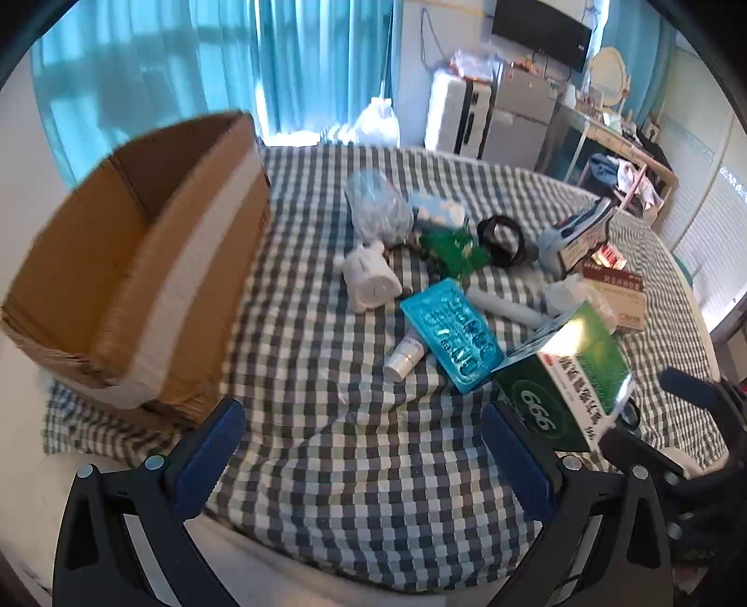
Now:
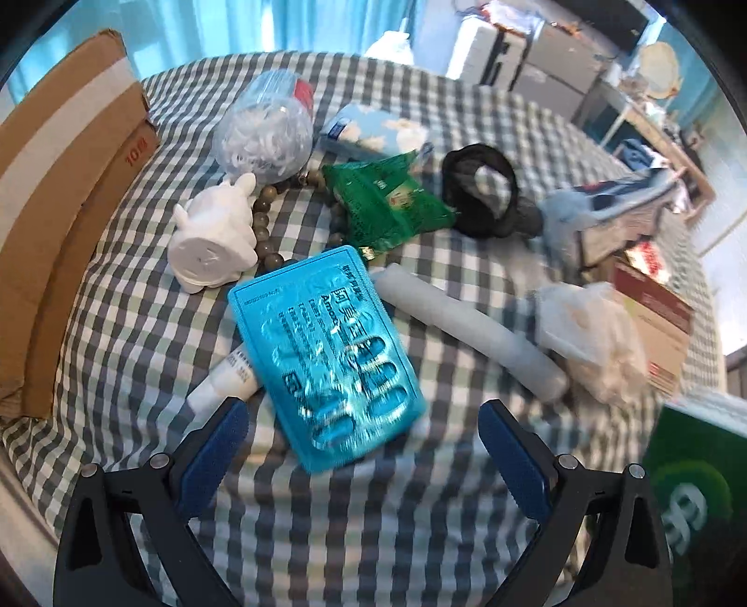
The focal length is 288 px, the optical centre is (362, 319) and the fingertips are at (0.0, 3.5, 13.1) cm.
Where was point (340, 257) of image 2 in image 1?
[447, 284]
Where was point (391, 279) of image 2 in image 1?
[471, 293]
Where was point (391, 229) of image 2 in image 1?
[463, 269]
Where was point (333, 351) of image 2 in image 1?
[459, 329]
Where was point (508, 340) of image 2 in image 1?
[535, 315]
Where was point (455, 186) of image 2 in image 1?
[485, 240]
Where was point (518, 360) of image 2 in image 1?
[541, 324]
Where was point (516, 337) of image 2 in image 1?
[538, 314]
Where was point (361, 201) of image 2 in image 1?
[449, 255]
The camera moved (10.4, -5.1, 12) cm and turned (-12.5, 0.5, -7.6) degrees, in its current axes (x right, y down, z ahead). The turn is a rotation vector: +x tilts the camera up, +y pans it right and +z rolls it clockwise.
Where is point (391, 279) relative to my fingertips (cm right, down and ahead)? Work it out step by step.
In image 1: (471, 293)
Lens distortion: too large to triangulate
Depth ~ 15.7 cm
Right of the camera = (x - centre x) * depth / focal length = (391 - 362) * 15.7 / 288 = 1.6 cm
Down from the camera = (y - centre y) * depth / focal length = (279 - 319) * 15.7 / 288 = -2.2 cm
Offset = (right, down, depth) - fingertips = (1.6, -2.2, 15.7) - (0.0, 3.5, 13.1) = (1.6, -5.7, 2.6) cm
If I closed now, would that point be between the fingertips? no
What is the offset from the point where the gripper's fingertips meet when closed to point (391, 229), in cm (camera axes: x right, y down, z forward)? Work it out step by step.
In image 1: (463, 269)
Lens distortion: too large to triangulate
Depth ~ 15.5 cm
Right of the camera ~ 1.6 cm
Down from the camera ~ -5.0 cm
Offset = (right, down, depth) - fingertips = (1.6, -5.0, 15.5) - (0.0, 3.5, 13.1) = (1.6, -8.5, 2.4) cm
If I closed now, would that point be between the fingertips? no
